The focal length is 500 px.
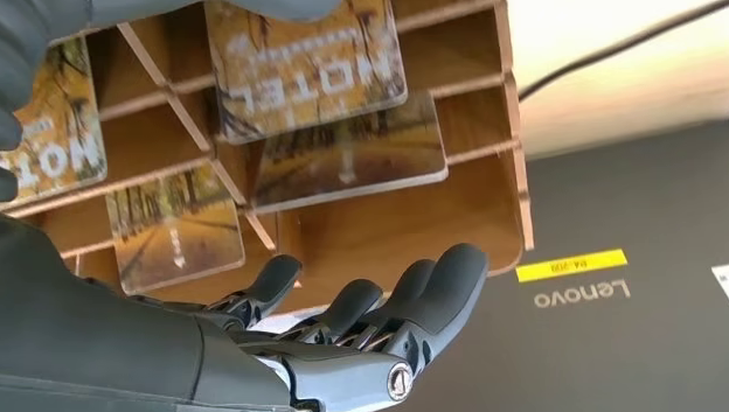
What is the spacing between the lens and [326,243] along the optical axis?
0.790ft

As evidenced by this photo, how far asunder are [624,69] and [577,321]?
168 mm

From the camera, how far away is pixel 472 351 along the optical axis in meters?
0.33

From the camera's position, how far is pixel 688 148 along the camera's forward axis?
1.287ft

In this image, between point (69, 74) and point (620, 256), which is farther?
point (620, 256)

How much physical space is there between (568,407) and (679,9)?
239mm

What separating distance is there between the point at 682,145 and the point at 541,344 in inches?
8.11

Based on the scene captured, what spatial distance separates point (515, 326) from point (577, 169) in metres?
0.15

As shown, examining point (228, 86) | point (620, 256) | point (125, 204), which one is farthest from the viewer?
point (620, 256)

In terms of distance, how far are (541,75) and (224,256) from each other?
0.803ft

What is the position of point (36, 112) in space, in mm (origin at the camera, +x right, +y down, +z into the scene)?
(-106, -30, 161)

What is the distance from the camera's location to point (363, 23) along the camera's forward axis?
140 mm

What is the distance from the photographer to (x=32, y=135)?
161 millimetres

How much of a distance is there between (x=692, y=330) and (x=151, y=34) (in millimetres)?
333

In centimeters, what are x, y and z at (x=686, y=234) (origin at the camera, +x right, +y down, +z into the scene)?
(22.2, 1.9, 34.7)

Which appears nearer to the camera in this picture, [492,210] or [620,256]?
[492,210]

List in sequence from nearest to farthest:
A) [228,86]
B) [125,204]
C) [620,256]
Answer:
1. [228,86]
2. [125,204]
3. [620,256]

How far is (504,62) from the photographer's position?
15.5 cm

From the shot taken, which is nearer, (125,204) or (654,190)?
(125,204)

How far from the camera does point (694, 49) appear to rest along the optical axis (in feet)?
1.05

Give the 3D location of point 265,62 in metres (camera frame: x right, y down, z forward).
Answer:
(-0.028, -0.041, 0.145)

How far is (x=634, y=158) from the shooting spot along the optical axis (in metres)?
0.40

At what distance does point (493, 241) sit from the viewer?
23.0cm
